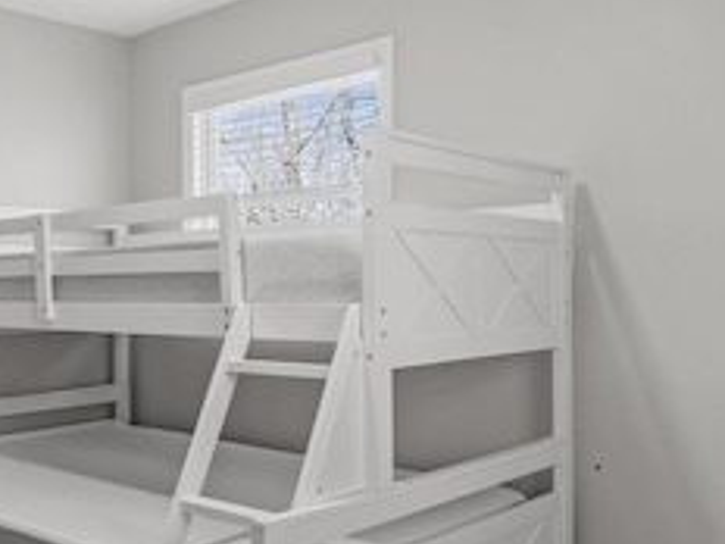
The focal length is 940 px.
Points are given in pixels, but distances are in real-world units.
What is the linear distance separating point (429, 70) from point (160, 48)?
4.43ft

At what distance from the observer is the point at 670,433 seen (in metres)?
2.87

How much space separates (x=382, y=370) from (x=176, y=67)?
2345 mm

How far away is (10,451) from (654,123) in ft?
7.55

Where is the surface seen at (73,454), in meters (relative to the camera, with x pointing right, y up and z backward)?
(-1.03, -0.66, -3.22)

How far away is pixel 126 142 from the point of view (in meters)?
4.15

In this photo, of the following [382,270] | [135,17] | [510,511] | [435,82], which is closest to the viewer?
[382,270]

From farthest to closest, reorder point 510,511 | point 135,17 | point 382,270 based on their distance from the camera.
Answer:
1. point 135,17
2. point 510,511
3. point 382,270

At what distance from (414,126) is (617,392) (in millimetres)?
1057

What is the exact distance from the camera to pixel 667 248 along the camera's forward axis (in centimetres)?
288

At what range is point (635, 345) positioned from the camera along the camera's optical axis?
292cm

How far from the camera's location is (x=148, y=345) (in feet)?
13.1

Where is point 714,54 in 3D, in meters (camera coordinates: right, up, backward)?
(0.87, 0.56, -2.82)

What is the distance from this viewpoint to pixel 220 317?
238 centimetres

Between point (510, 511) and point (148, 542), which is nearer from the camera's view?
point (148, 542)

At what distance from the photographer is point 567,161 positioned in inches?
120

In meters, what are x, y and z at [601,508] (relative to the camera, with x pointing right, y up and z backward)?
(0.65, -0.69, -2.96)

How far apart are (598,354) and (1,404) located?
6.91 ft

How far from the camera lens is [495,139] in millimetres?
3170

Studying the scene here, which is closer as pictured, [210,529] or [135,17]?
[210,529]

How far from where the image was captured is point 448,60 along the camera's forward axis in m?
3.26

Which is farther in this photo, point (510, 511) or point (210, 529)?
point (510, 511)

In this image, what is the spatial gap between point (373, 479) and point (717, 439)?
113cm
